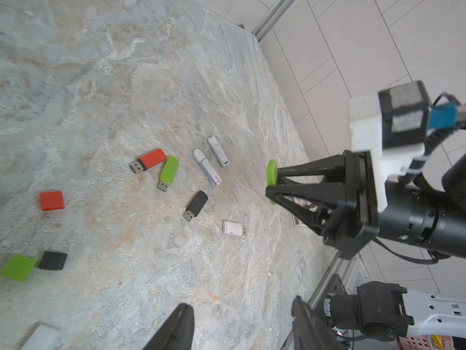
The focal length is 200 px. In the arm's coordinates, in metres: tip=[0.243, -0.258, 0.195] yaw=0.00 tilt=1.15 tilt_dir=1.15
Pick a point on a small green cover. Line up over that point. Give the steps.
Small green cover: at (19, 265)
Where the gripper would land: (128, 314)
Offset right in the image ≈ -0.095 m
Offset up in the image ≈ 0.032 m
Image right, in the arm's axes = (cos(yaw), sin(yaw)) = (cos(0.00), sin(0.00)) = (1.000, 0.000)
Image up, in the arm's axes = (-sin(yaw), cos(yaw)) = (0.000, 1.000)
Move = offset right × image right + offset up × image up = -0.095 × (1.000, 0.000) + 0.032 × (0.000, 1.000) = (-0.095, 0.032) m
Target = tip + move = (0.243, -0.258) + (-0.095, 0.032) = (0.148, -0.226) m
Length of the move = √((-0.095)² + 0.032²) = 0.100 m
Lined up to begin with (within 0.02 m)? 0.100 ≥ 0.02, so no
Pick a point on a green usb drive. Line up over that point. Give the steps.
Green usb drive: at (168, 175)
Where the gripper would land: (128, 314)
Offset right in the image ≈ 0.008 m
Offset up in the image ≈ 0.161 m
Image right, in the arm's axes = (cos(yaw), sin(yaw)) = (cos(0.00), sin(0.00)) = (1.000, 0.000)
Image up, in the arm's axes = (-sin(yaw), cos(yaw)) = (0.000, 1.000)
Move = offset right × image right + offset up × image up = 0.008 × (1.000, 0.000) + 0.161 × (0.000, 1.000) = (0.008, 0.161) m
Target = tip + move = (0.243, -0.258) + (0.008, 0.161) = (0.251, -0.097) m
Length of the move = √(0.008² + 0.161²) = 0.161 m
Lined up to begin with (within 0.02 m)? 0.161 ≥ 0.02, so no
